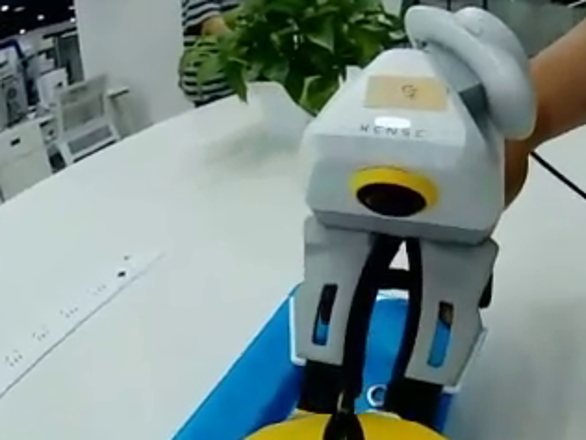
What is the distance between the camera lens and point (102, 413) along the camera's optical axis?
24.8 cm

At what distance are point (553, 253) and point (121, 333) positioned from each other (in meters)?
0.437

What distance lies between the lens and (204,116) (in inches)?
45.28

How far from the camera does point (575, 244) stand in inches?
13.78

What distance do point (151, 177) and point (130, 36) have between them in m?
2.637

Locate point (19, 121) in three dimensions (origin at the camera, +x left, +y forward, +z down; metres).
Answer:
(2.206, 2.504, -0.796)

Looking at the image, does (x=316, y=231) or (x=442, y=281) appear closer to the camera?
(x=442, y=281)

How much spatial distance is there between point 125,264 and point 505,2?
6.079 m

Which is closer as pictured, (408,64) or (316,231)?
(408,64)

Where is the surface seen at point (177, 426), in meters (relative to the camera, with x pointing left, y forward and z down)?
(0.084, 0.237, 0.140)

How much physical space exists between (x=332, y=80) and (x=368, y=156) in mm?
561

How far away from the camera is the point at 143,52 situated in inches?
106.81

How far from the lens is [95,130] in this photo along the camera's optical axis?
2487 millimetres

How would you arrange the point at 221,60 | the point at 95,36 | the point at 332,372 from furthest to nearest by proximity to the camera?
the point at 95,36, the point at 221,60, the point at 332,372

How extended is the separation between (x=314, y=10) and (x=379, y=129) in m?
0.569

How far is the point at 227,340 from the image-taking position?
0.308 meters

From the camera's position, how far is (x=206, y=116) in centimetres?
114.8

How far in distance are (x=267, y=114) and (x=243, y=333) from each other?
547mm

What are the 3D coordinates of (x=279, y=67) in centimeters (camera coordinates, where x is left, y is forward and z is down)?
(2.7, 60.1, -24.5)

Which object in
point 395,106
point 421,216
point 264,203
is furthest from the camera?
point 264,203

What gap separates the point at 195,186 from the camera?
61.9 cm

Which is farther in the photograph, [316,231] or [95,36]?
[95,36]

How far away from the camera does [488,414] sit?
207mm
